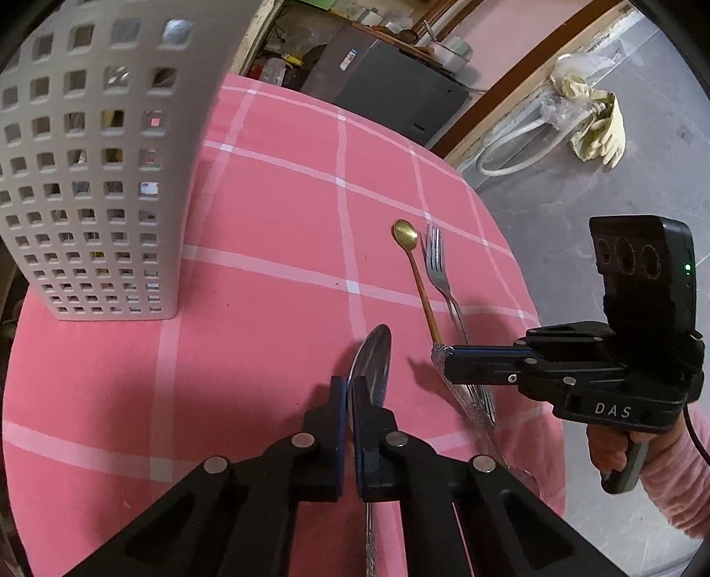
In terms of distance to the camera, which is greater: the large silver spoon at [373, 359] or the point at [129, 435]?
Farther: the large silver spoon at [373, 359]
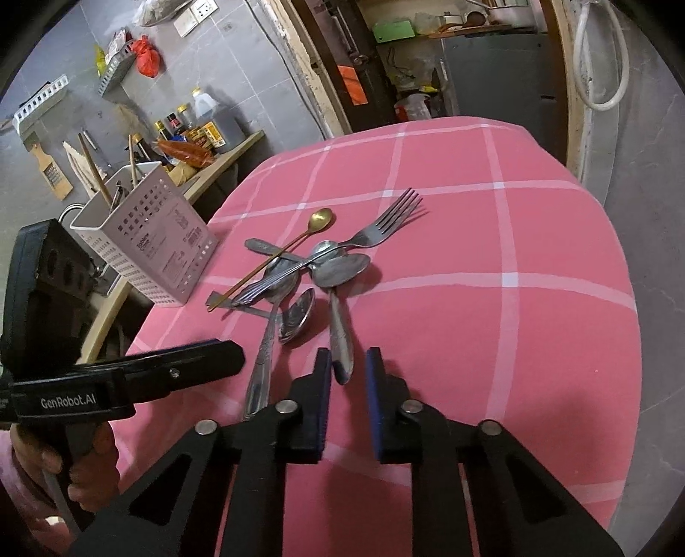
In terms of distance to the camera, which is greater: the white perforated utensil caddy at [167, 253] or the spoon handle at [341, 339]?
Farther: the white perforated utensil caddy
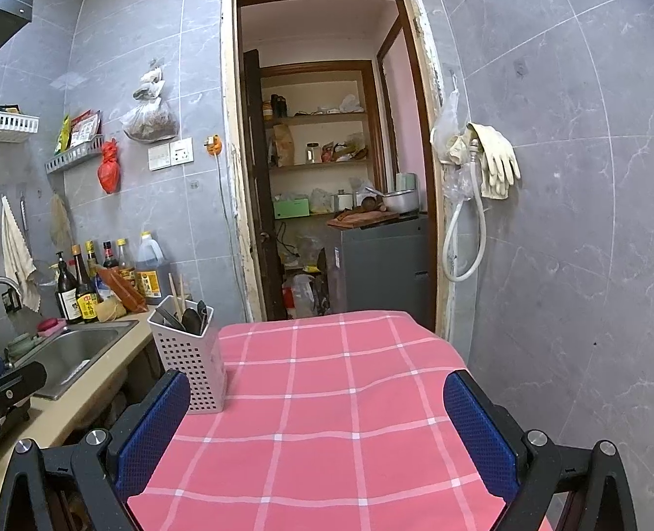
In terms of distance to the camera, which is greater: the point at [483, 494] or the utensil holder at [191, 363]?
Farther: the utensil holder at [191, 363]
